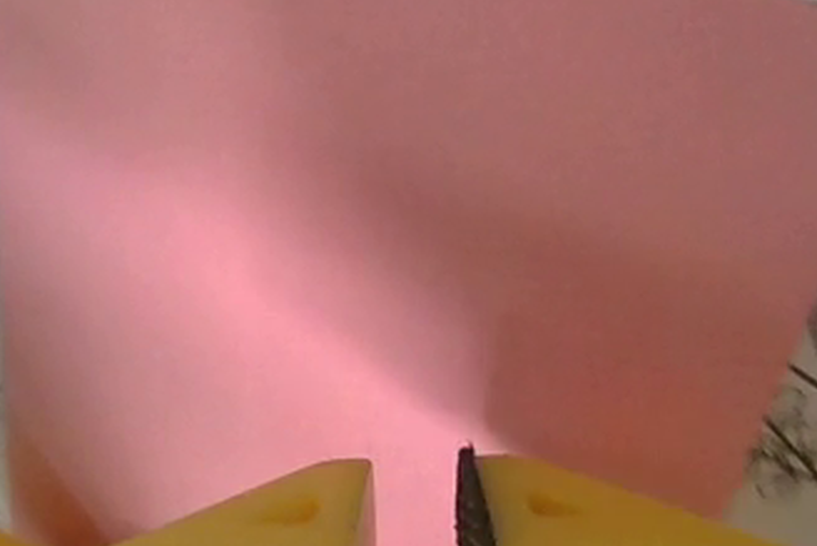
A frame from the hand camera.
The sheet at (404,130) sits 3.5 centimeters from the gripper's fingertips.
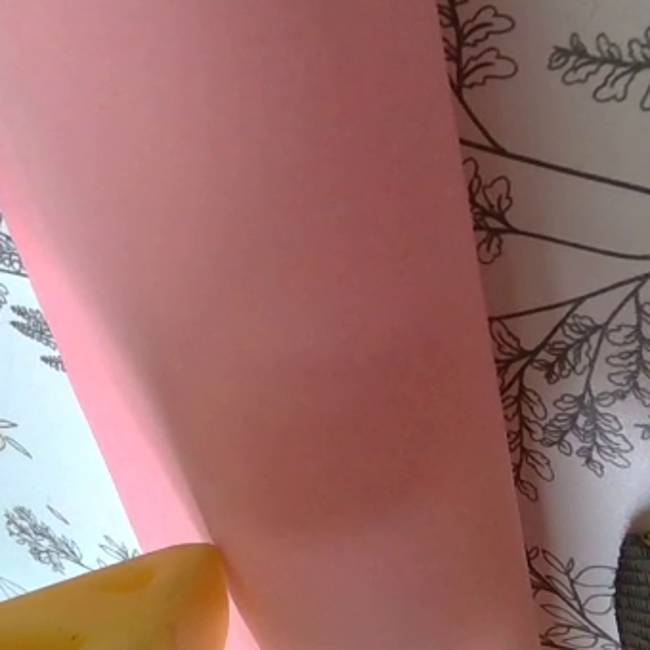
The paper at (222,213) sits 5.1 centimeters from the gripper's fingertips.
